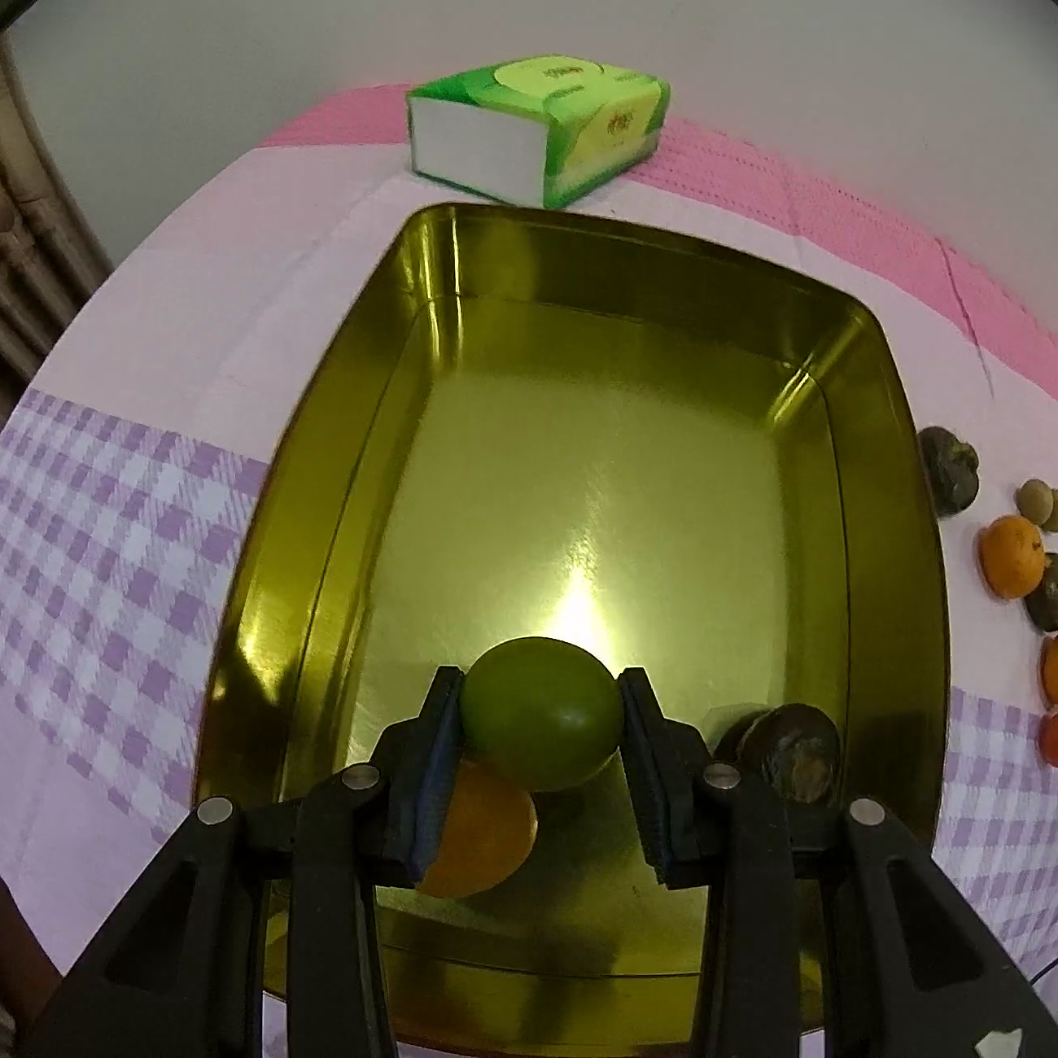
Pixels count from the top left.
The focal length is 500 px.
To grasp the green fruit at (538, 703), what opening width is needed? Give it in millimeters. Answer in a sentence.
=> The breadth of the green fruit at (538, 703) is about 36 mm.
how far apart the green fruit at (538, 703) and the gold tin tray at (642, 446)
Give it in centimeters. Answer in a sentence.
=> The green fruit at (538, 703) and the gold tin tray at (642, 446) are 10.4 cm apart.
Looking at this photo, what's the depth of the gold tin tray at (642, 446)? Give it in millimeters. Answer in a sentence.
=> Relative to the camera, the gold tin tray at (642, 446) sits at a depth of 168 mm.
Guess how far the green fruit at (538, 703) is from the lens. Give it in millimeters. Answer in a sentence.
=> Seen from the camera, the green fruit at (538, 703) lies at a depth of 97 mm.
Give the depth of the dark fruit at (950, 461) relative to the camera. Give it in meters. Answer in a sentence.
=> From where the picture was taken, the dark fruit at (950, 461) is about 0.157 m away.
